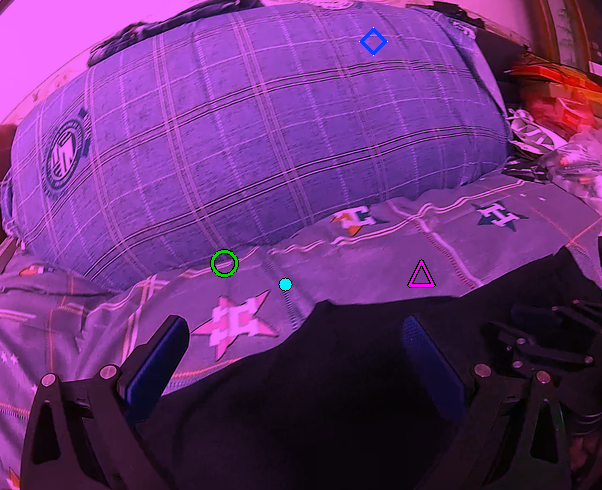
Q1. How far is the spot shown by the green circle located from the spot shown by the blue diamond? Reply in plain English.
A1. About 0.512 meters, straight-line.

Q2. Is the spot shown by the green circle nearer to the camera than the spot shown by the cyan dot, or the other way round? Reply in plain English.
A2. The spot shown by the cyan dot is nearer.

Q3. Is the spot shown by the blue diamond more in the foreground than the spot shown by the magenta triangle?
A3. no

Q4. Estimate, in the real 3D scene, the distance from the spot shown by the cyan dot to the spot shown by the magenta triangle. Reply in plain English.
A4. Looks like 0.161 meters.

